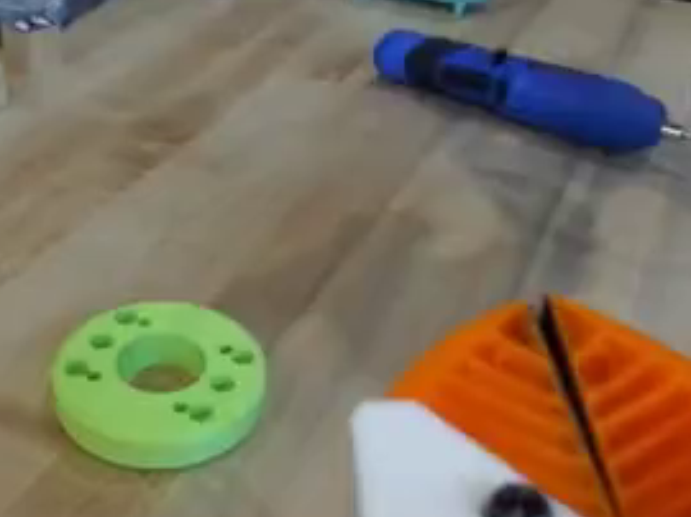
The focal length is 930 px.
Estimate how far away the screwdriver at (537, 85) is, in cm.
61.1
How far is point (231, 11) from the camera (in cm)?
76.6
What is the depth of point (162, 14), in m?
0.75
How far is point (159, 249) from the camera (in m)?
0.49
